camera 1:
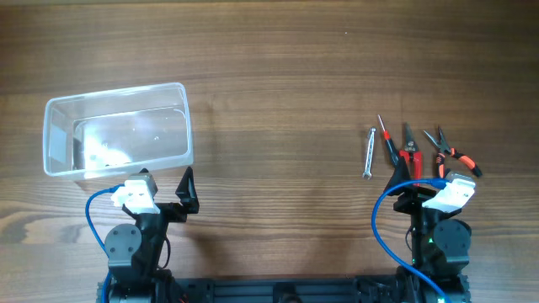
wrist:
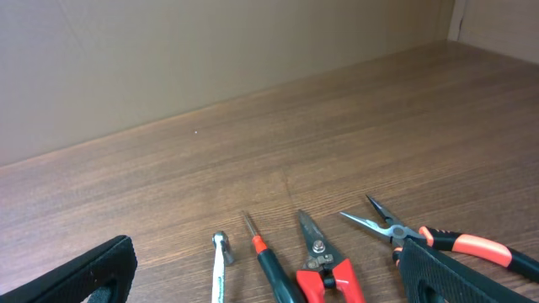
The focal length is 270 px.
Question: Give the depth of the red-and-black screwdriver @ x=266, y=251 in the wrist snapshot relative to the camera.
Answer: 27.1 cm

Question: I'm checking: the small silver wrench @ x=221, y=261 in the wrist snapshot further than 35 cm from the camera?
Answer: nope

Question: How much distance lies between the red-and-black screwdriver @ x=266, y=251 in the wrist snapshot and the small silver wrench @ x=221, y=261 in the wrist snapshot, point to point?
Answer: 4.4 cm

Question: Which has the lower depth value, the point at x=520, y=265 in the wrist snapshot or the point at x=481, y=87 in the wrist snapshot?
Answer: the point at x=520, y=265 in the wrist snapshot

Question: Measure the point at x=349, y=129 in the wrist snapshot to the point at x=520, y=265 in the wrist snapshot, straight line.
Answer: 26.5 cm

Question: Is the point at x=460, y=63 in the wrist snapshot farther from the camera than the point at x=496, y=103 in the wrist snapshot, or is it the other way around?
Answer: the point at x=460, y=63 in the wrist snapshot

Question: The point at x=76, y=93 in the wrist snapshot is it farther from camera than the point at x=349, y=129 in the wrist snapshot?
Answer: yep

